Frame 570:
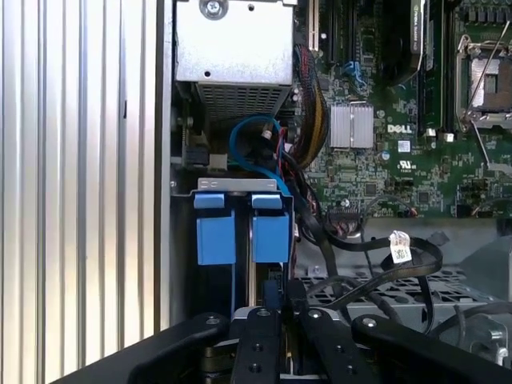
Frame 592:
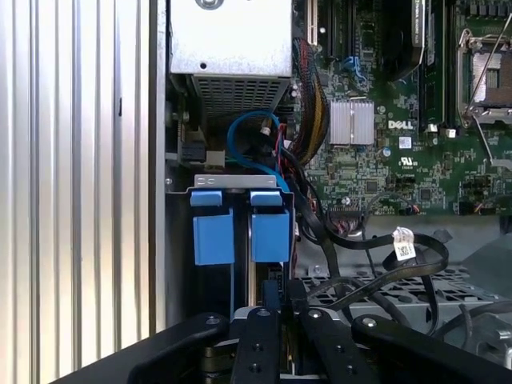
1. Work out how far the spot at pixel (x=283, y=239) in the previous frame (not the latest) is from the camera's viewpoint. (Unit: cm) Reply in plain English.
Looks like 17.9 centimetres.
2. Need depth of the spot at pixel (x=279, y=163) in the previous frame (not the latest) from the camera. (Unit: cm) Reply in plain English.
Somewhere near 22.4 centimetres.
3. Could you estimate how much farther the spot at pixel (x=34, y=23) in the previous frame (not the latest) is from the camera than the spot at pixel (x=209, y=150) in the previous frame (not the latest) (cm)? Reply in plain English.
Looks like 12.0 centimetres.
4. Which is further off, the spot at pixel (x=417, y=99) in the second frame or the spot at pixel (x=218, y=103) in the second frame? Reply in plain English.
I'd go with the spot at pixel (x=417, y=99) in the second frame.
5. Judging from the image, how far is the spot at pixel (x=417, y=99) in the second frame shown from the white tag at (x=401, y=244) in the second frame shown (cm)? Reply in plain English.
Roughly 18.4 centimetres in a straight line.
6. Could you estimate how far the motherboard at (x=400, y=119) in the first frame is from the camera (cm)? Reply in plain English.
32.3 centimetres, roughly.
